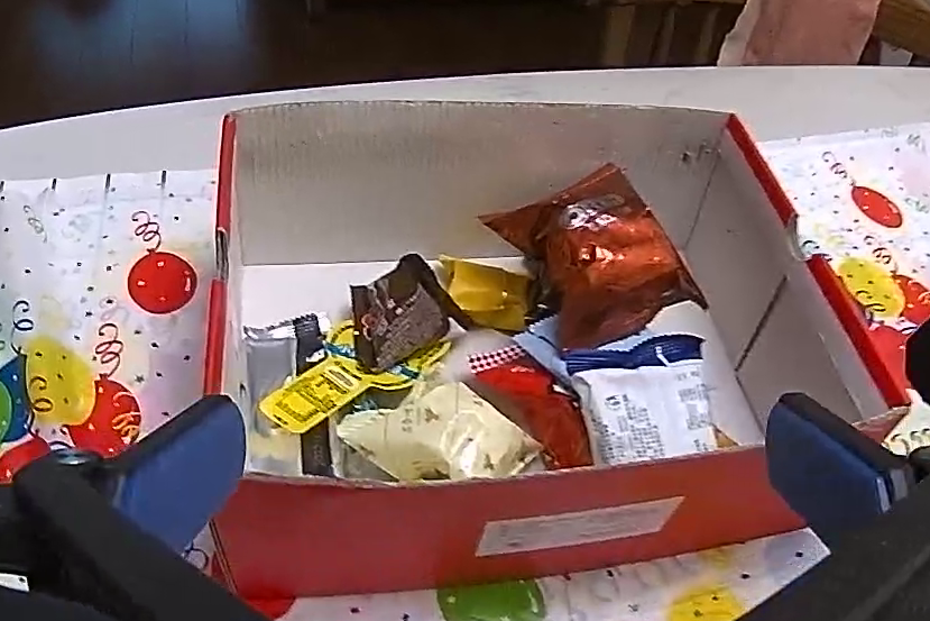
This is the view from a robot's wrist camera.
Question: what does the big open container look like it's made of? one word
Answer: Cardboard

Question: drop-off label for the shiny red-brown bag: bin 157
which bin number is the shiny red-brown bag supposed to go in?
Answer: It goes in bin 157.

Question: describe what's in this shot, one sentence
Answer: An open red box with a white interior holds a mix of small wrapped packets on a table with a balloon-print covering, with two blue gripper pads in the foreground.

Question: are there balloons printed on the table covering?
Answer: Yes, in several colours.

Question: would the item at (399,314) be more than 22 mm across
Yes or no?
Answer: Yes

